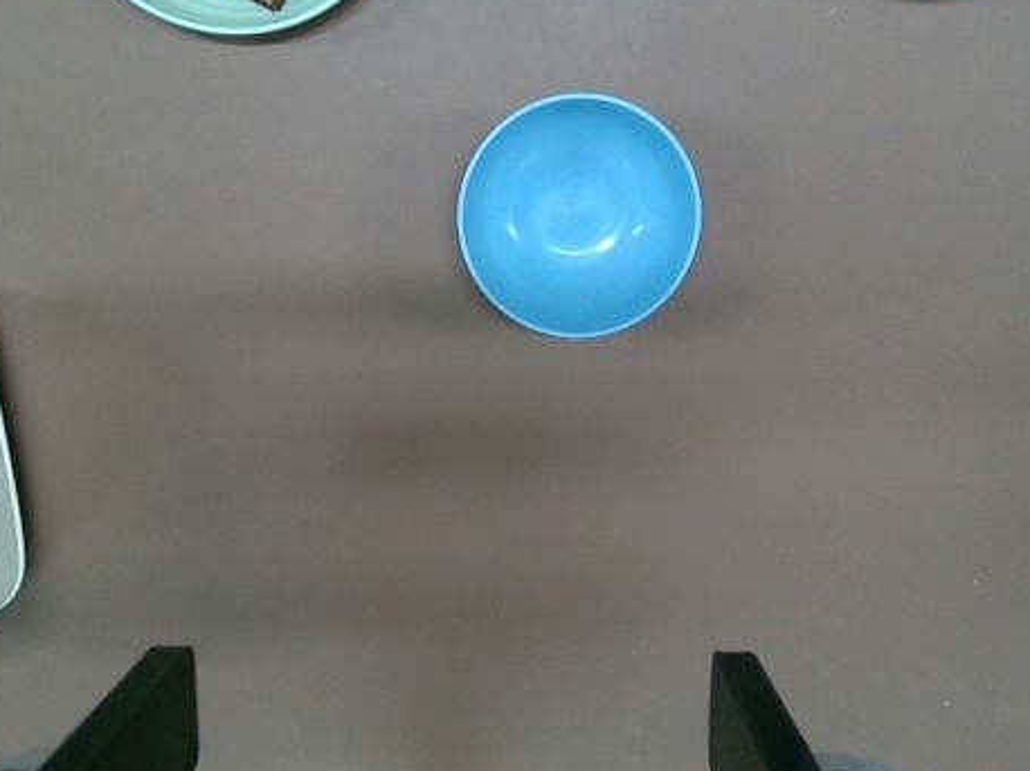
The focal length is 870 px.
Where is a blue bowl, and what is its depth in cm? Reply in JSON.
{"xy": [579, 212], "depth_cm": 51.3}
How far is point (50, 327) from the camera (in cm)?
54.3
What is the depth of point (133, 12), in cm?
49.7
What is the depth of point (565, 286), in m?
0.515
